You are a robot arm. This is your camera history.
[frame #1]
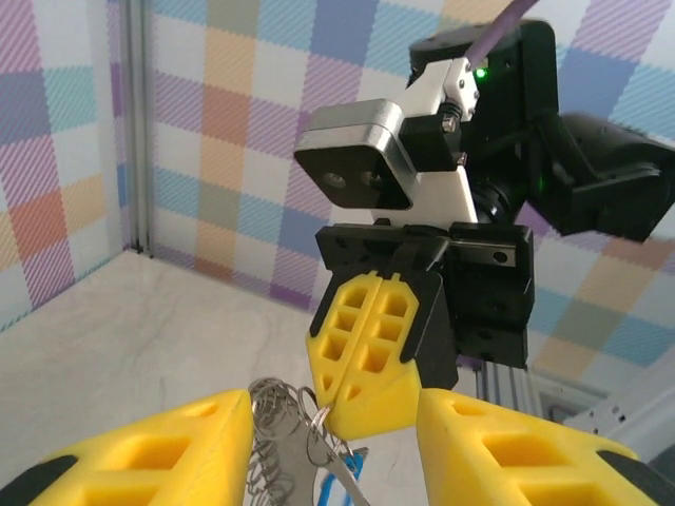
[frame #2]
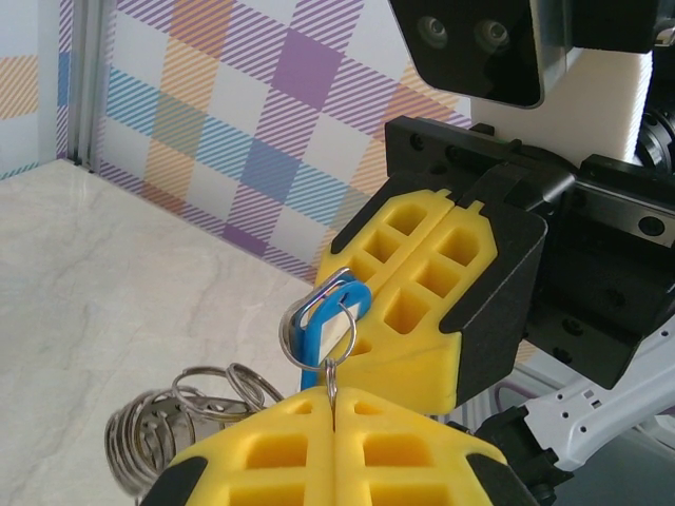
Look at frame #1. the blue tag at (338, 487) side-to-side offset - 0.2 cm right
